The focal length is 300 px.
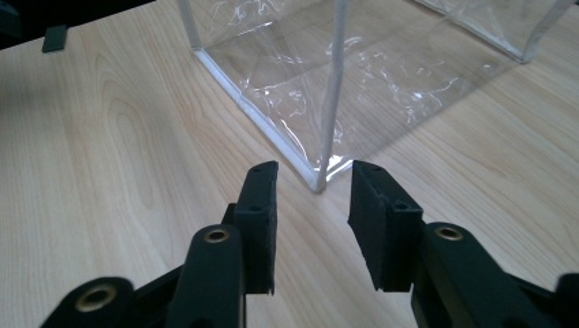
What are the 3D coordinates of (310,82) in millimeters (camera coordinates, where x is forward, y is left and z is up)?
(273, -20, 74)

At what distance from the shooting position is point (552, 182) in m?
0.208

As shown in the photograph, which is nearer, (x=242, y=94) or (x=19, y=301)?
(x=19, y=301)

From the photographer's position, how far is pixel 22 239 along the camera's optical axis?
0.661 ft

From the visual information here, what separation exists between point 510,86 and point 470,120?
6.0 centimetres

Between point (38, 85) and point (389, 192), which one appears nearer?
point (389, 192)

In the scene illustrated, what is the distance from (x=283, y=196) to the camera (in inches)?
8.31

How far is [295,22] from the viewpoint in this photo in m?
0.325

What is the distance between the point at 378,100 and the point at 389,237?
0.666 ft

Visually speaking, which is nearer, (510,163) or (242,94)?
(510,163)

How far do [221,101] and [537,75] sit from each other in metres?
0.285

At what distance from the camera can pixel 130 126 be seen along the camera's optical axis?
0.832 ft

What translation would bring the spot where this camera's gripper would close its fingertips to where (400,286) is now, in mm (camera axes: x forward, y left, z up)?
(-33, -21, -26)

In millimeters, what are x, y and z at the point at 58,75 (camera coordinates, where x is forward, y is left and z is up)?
(293, 230, 88)

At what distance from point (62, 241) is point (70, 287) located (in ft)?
0.114

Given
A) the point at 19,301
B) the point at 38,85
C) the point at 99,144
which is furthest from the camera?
the point at 38,85

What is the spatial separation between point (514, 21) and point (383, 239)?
1.182ft

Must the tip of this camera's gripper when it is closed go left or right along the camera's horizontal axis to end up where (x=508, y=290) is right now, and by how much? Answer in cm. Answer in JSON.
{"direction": "right", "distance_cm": 3.0}

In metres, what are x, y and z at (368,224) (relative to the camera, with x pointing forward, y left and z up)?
(0.088, -0.023, -0.018)

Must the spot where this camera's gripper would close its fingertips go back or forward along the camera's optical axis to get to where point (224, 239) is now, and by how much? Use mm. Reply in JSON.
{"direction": "back", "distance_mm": 45}

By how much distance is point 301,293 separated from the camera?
176 mm

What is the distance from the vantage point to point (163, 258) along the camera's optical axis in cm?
19.0

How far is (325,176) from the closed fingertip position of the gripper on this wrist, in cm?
10.7

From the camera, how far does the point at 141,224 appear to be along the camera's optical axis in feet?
0.669

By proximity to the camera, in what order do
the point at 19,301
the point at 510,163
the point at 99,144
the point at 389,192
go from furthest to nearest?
the point at 99,144
the point at 510,163
the point at 19,301
the point at 389,192

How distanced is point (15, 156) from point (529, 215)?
0.388m

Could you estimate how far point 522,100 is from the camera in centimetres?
25.1
